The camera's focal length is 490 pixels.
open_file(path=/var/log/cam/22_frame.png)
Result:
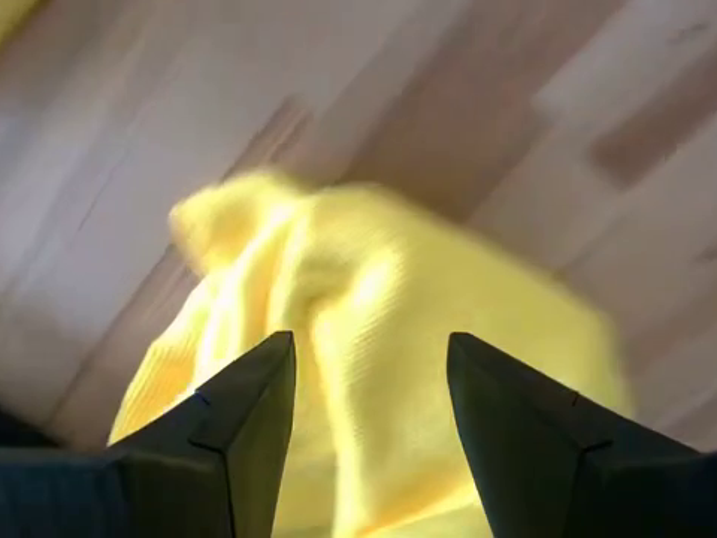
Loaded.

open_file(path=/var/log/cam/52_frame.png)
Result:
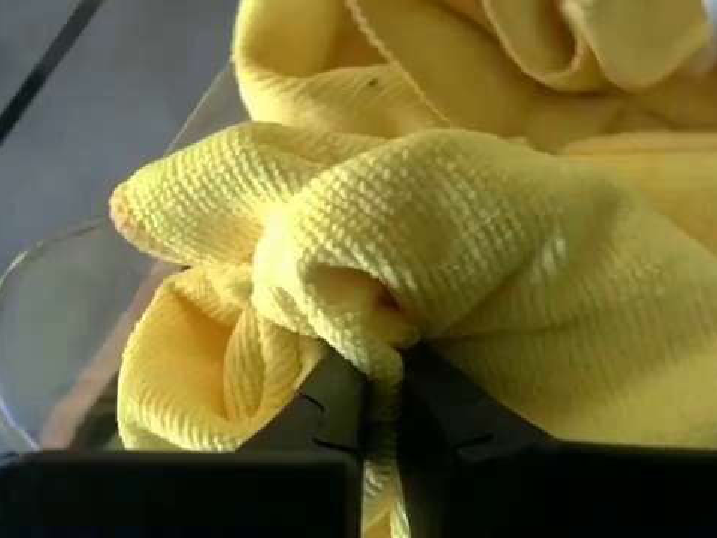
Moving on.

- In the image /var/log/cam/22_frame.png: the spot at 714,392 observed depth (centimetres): 18.9
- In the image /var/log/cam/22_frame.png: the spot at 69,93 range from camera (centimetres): 14.7
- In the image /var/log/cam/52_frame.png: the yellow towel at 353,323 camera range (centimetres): 8.7
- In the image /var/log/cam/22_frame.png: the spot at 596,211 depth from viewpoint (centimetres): 16.2
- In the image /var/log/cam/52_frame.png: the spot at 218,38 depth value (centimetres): 130.9
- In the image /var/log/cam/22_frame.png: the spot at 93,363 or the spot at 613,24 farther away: spot at 93,363
